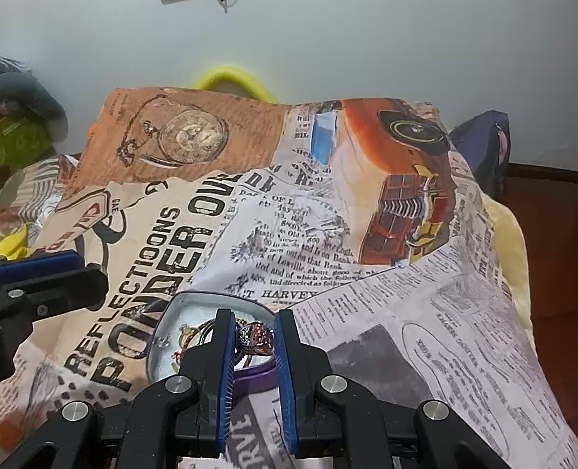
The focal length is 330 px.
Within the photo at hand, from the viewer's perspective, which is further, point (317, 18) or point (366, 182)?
point (317, 18)

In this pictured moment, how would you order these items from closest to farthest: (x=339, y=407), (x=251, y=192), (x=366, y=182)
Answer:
(x=339, y=407) < (x=251, y=192) < (x=366, y=182)

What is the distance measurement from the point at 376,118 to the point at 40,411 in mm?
687

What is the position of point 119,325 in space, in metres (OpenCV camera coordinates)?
(-0.142, 0.078, 0.248)

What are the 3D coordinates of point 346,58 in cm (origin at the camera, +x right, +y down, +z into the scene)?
(25.0, -71.1, 120.4)

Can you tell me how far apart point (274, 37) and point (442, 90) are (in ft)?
2.44

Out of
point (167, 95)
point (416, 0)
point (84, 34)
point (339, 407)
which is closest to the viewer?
point (339, 407)

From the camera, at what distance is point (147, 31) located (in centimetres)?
112.9

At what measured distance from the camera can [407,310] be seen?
0.25 metres

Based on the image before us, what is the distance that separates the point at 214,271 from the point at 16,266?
18.4 centimetres

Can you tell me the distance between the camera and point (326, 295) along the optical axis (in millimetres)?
276

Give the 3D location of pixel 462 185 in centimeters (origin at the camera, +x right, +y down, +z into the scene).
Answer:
(27.2, -7.6, 46.3)

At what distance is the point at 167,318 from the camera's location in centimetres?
23.4

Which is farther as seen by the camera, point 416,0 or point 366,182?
point 416,0

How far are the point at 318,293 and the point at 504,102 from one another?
5.028 ft

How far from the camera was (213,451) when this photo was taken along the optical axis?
6.4 centimetres

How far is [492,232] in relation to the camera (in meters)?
0.39

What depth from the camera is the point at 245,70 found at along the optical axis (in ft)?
4.12

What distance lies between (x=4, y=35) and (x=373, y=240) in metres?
2.00

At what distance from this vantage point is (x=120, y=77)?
126.1 centimetres

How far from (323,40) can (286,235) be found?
1.14m

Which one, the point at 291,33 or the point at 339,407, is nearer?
the point at 339,407

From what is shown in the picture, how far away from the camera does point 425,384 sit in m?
0.20
